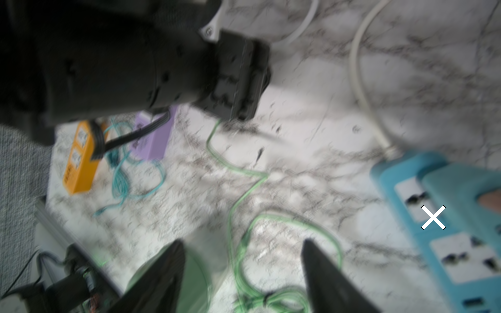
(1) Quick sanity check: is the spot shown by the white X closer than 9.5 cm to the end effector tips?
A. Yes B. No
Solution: B
